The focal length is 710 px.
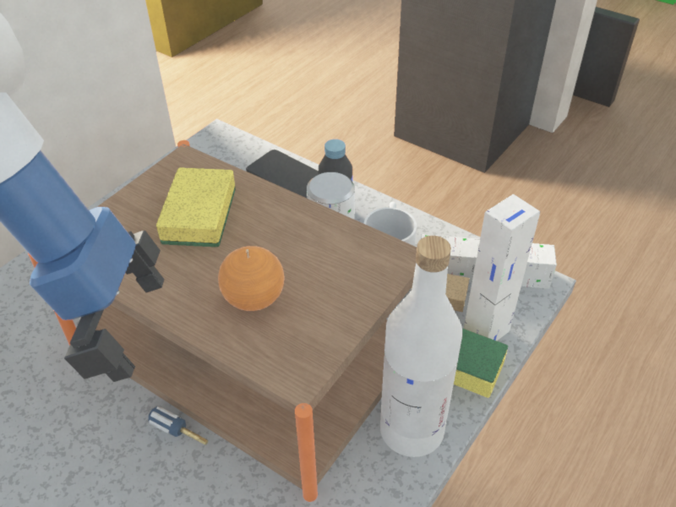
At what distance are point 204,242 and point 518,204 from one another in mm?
358

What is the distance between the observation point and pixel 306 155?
2207mm

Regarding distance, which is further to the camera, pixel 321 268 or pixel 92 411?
pixel 92 411

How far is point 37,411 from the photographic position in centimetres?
86.3

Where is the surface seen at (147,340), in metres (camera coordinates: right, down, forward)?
(-0.246, 0.112, 0.916)

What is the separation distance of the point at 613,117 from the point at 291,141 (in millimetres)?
1062

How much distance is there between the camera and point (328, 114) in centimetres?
236.2

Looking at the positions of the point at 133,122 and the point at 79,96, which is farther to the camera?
the point at 133,122

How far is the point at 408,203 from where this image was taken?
204.3 cm

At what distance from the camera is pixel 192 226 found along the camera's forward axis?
2.619 feet

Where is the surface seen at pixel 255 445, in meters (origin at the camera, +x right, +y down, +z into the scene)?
(-0.094, 0.219, 0.807)

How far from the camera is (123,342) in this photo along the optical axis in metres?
0.913

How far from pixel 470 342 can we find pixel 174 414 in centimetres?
36.8

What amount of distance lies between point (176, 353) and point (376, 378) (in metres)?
0.255

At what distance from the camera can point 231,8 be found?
277.7 centimetres

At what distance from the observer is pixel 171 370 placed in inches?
34.72

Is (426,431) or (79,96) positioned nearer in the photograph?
(426,431)
